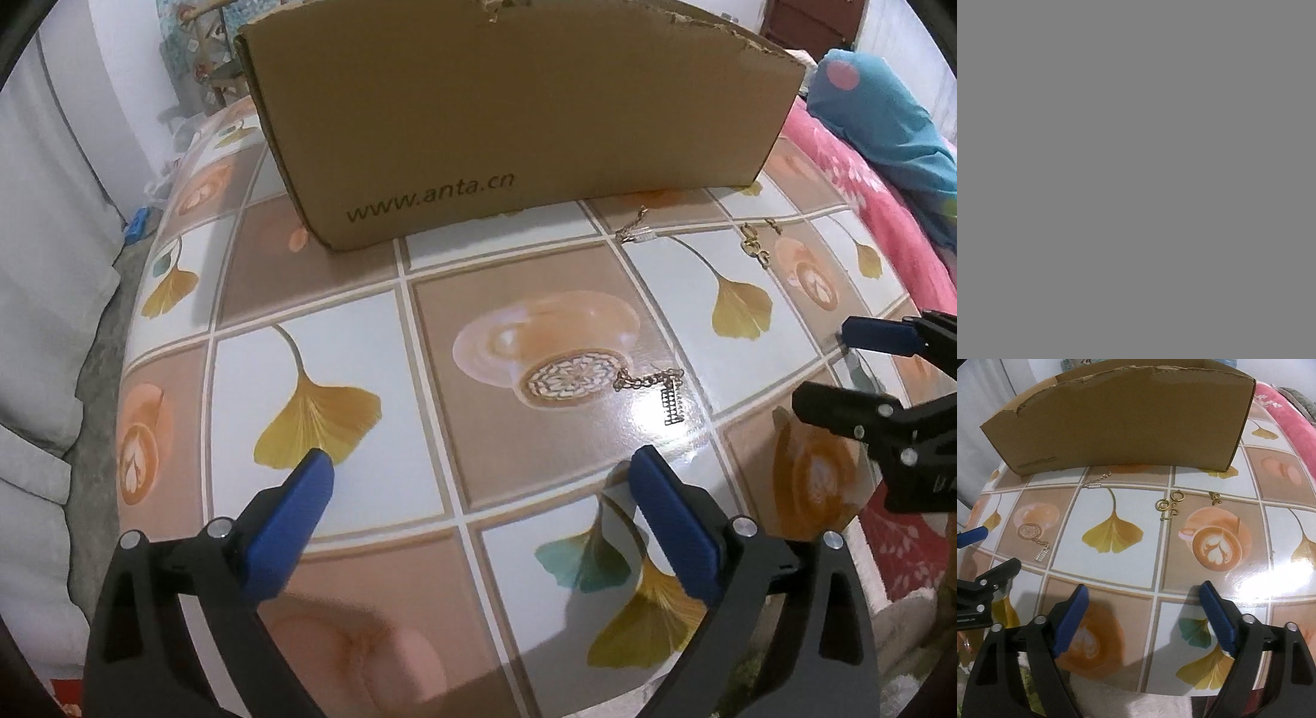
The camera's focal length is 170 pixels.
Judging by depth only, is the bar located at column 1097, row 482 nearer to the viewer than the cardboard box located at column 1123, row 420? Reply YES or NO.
NO
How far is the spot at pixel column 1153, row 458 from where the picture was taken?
roughly 16.7 cm
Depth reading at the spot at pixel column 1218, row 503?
roughly 14.7 cm
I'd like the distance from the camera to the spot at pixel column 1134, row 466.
roughly 17.8 cm
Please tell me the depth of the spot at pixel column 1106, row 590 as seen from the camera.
roughly 12.5 cm
